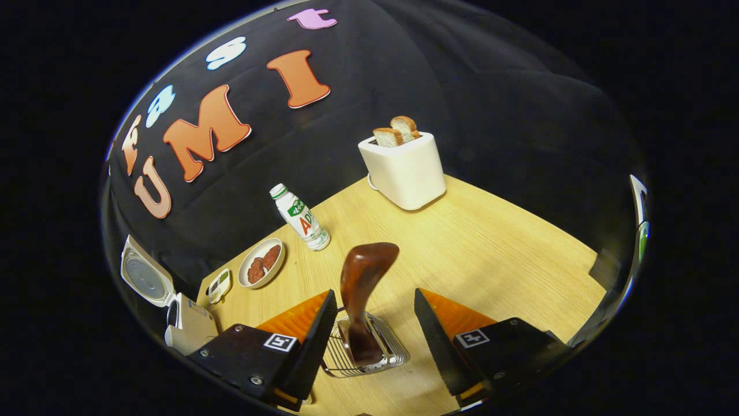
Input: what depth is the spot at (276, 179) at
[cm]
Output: Estimated at 61.5 centimeters.
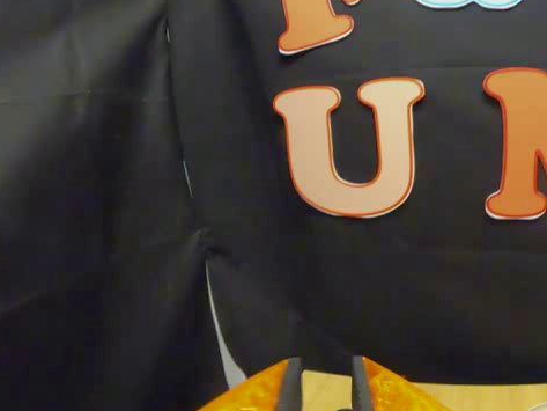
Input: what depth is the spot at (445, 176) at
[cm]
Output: Estimated at 65.2 centimeters.
